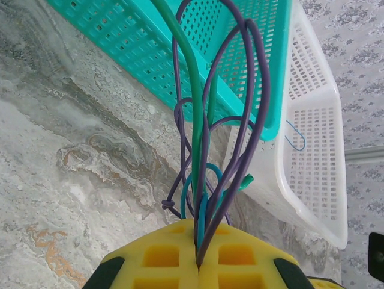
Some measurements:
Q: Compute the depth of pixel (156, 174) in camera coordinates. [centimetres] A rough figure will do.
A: Approx. 25 centimetres.
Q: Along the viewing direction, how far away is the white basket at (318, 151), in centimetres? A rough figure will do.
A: Approx. 47 centimetres.
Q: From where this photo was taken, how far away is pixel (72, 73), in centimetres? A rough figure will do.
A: Approx. 20 centimetres.
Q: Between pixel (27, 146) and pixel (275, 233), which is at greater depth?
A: Pixel (275, 233).
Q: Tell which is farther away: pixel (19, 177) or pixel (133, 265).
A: Pixel (19, 177).
